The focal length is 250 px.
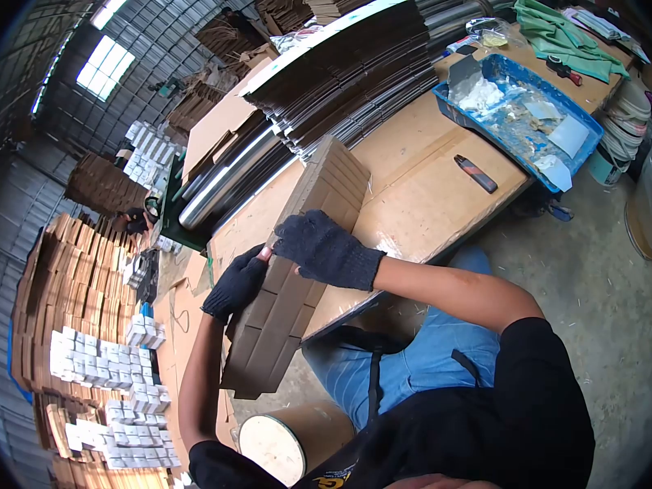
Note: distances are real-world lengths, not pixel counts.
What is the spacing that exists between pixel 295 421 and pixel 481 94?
122.3 cm

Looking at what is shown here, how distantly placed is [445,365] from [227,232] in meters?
0.744

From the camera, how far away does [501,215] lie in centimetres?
105.6

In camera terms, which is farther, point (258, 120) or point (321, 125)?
point (258, 120)

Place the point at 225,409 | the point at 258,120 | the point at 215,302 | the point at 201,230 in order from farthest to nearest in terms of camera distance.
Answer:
1. the point at 225,409
2. the point at 201,230
3. the point at 258,120
4. the point at 215,302

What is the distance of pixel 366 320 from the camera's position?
1.245 meters

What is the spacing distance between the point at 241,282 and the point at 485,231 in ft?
3.989

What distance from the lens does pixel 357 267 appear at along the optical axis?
0.354 meters

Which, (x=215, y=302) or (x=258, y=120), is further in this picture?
(x=258, y=120)

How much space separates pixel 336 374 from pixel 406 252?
0.402 m

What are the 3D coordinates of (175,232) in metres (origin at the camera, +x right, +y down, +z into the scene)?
(-0.533, -0.043, 0.770)

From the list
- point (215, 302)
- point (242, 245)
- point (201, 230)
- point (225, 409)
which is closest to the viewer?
point (215, 302)

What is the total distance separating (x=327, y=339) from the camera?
0.760 meters

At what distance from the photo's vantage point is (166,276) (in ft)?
9.050

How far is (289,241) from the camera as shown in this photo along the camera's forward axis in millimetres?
387

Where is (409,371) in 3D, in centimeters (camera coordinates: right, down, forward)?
(19.7, 30.3, 51.8)

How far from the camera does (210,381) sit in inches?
13.54

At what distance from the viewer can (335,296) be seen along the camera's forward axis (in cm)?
49.0

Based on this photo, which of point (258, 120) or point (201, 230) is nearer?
point (258, 120)

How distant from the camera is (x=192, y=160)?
733 millimetres

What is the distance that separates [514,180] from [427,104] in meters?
0.314

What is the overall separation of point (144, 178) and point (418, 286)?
13.254ft

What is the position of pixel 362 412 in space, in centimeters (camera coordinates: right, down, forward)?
(8.9, 41.7, 51.6)
